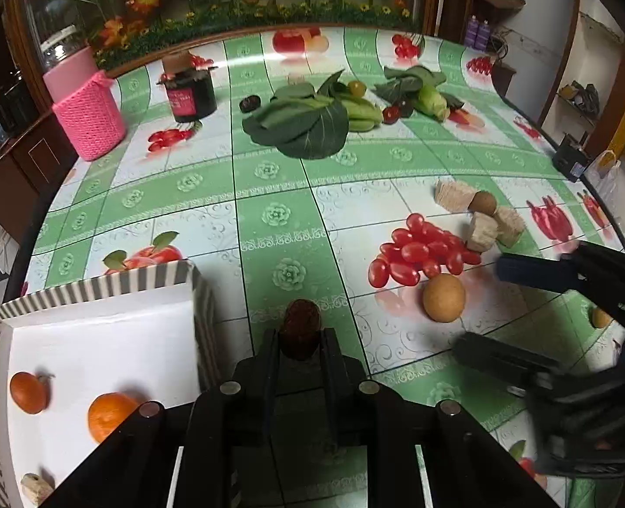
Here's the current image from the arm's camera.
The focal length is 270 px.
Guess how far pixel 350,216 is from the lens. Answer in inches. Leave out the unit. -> 7.4
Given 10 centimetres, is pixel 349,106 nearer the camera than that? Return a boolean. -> false
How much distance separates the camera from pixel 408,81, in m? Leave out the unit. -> 0.272
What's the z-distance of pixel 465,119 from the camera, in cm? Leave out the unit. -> 30.7
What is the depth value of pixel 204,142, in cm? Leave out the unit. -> 24.4
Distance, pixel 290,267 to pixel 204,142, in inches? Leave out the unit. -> 6.9
